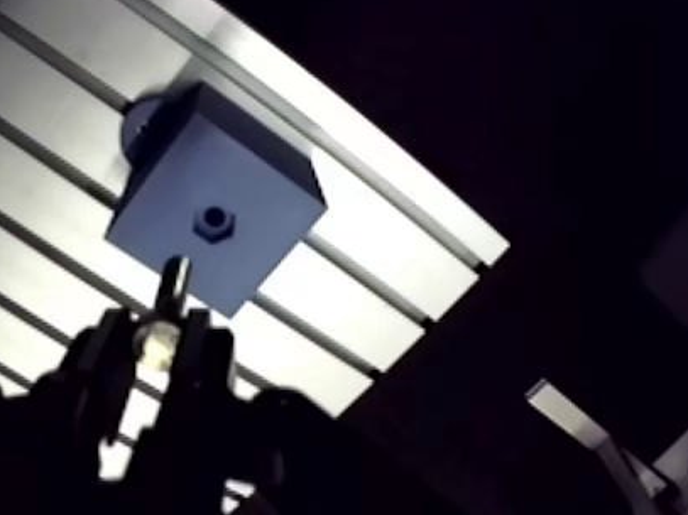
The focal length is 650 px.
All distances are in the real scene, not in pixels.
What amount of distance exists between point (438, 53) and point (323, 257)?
38.45 inches

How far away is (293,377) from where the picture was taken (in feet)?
1.38

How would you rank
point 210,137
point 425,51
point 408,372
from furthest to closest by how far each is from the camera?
point 408,372 → point 425,51 → point 210,137

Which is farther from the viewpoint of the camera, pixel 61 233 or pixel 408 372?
pixel 408 372

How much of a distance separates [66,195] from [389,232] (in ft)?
0.62

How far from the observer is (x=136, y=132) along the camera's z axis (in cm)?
32.3

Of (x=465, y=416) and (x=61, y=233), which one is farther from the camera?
(x=465, y=416)

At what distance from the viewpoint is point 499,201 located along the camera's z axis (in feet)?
4.72

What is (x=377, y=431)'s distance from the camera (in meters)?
1.71

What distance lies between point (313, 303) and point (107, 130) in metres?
0.16

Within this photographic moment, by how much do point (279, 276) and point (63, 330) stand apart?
0.14 m

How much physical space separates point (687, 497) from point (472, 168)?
5.339ft

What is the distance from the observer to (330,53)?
121.4cm

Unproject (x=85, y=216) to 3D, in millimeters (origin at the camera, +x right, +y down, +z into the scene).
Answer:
(-147, -24, 349)

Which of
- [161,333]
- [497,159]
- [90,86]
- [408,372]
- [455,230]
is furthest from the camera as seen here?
[408,372]

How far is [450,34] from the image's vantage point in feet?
4.05

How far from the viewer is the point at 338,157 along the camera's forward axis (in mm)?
363

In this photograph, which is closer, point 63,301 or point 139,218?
point 139,218

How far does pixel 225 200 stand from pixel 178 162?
27 millimetres

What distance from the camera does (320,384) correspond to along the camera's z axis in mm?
427

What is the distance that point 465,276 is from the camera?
0.41 meters

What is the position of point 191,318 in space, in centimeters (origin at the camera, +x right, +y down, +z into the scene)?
(-3.9, 1.6, 16.4)

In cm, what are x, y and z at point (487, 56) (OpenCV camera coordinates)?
(30.1, -41.1, 126.8)
